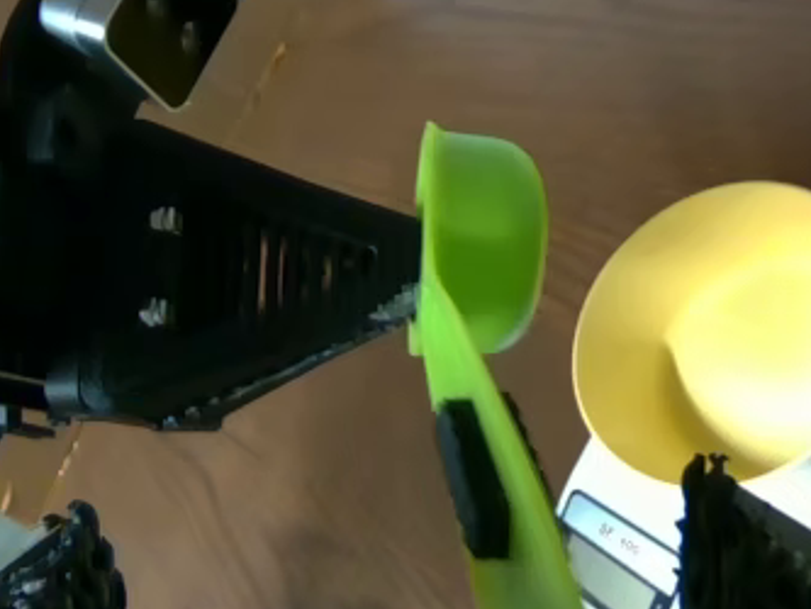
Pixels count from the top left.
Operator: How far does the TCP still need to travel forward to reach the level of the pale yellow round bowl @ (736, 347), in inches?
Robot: 8.2
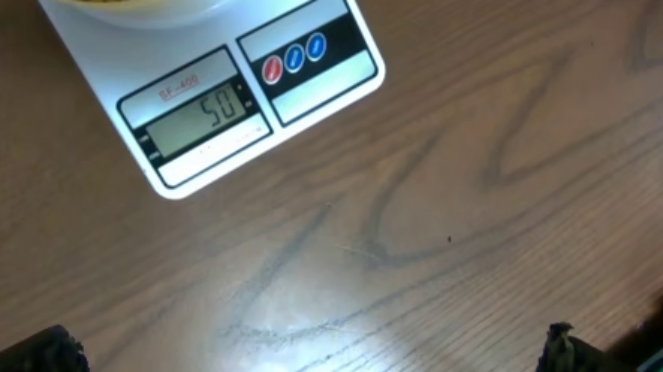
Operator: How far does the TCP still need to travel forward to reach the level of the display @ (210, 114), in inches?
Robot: 7.5
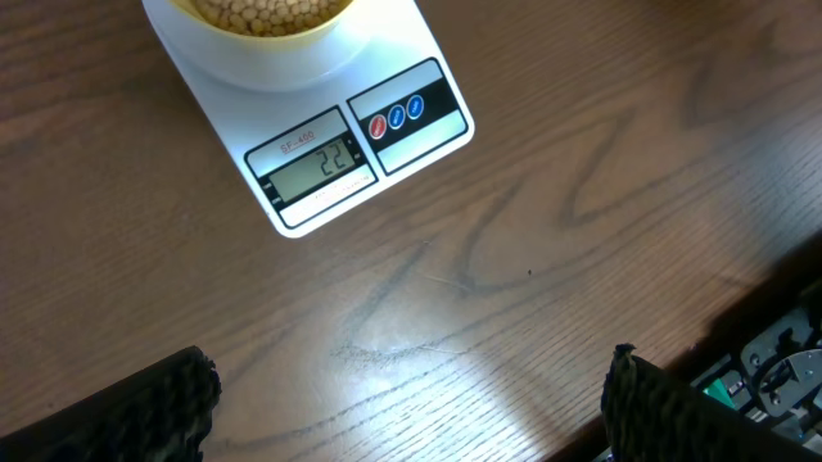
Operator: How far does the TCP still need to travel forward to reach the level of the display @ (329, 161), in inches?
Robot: 7.5
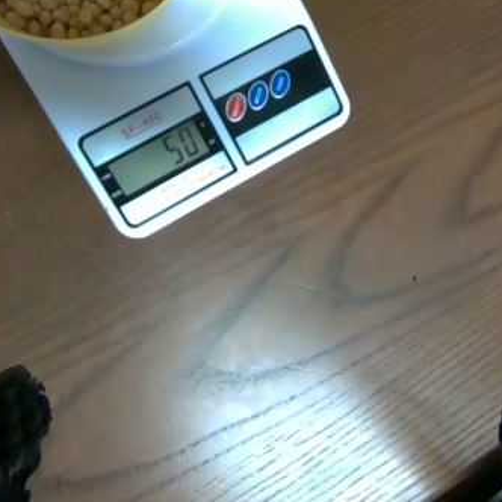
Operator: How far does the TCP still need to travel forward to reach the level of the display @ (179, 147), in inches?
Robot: 7.5
